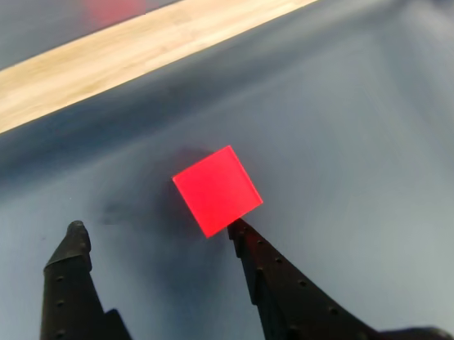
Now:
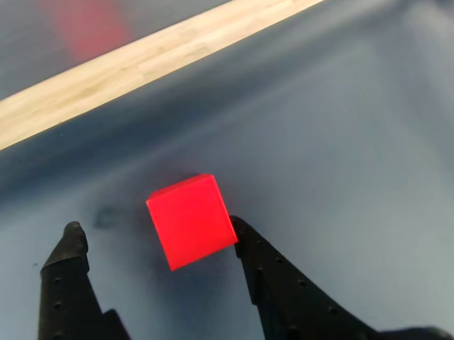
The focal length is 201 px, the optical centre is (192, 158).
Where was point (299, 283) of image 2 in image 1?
on the gripper
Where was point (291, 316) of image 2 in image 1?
on the gripper
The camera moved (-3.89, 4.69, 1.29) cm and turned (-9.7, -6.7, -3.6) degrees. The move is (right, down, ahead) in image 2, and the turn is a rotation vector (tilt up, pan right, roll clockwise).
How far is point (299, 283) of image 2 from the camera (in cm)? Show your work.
In image 1: it moves with the camera, so can't triangulate
Depth by eye ≈ 7.3 cm
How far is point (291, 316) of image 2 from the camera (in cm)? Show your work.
In image 1: it moves with the camera, so can't triangulate
Depth by eye ≈ 6.1 cm
